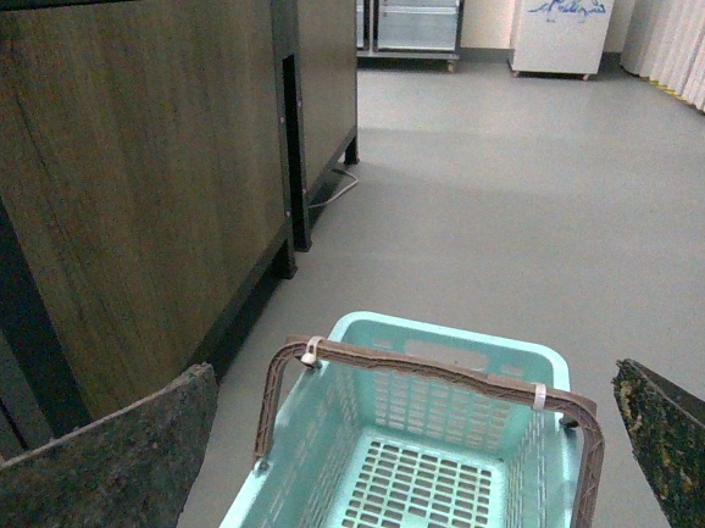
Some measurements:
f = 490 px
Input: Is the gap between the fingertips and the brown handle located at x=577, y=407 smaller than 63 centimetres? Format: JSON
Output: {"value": true}
